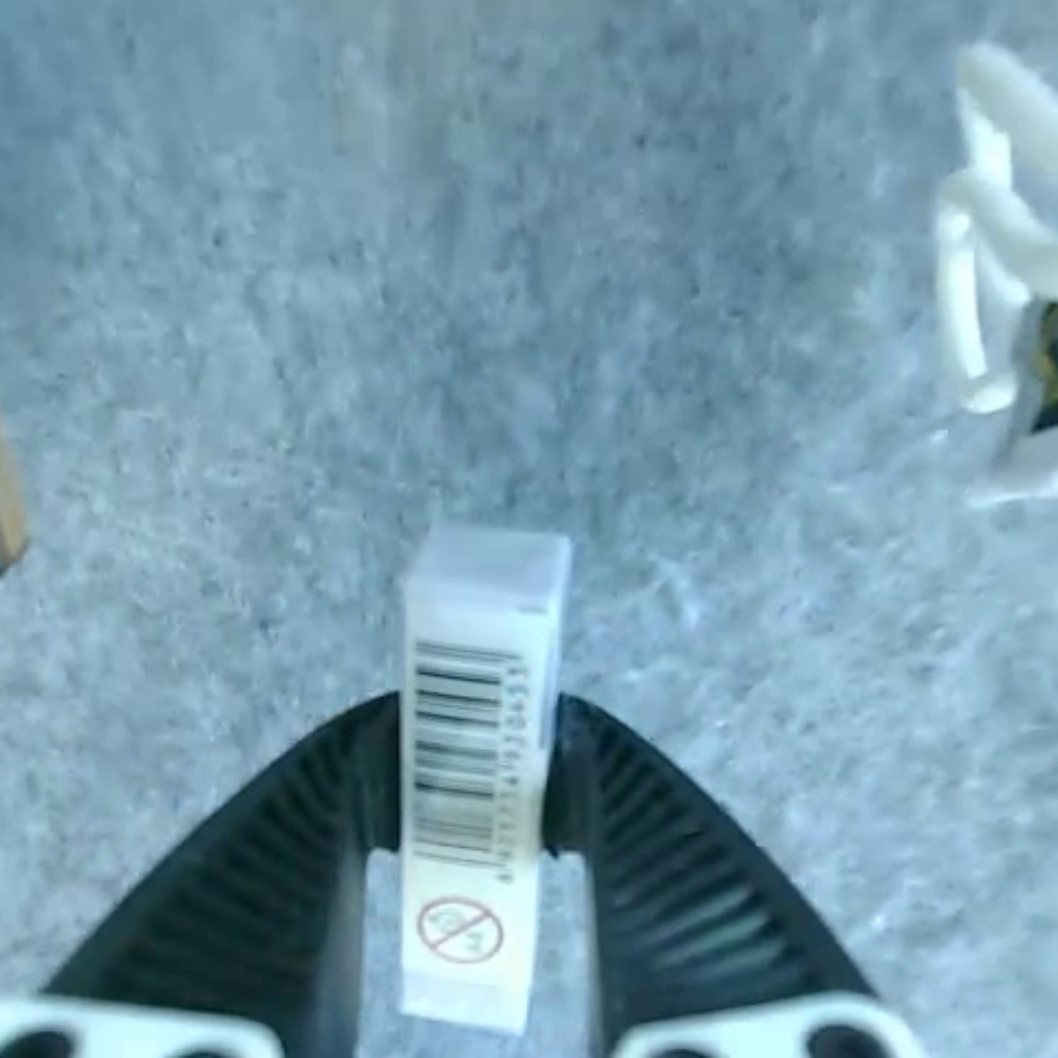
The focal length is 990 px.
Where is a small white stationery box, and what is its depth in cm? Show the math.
Position in the image: (488, 662)
Edge pixels: (401, 771), (546, 784)
Span in the image = sqrt((546 - 401)^2 + (784 - 771)^2) = 146 px
Physical span: about 1.7 cm
Distance = focal length * physical span / span in the image = 990 * 1.7 / 146 = 11.5 cm
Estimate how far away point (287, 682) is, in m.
0.171
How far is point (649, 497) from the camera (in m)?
0.177
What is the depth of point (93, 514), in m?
0.165
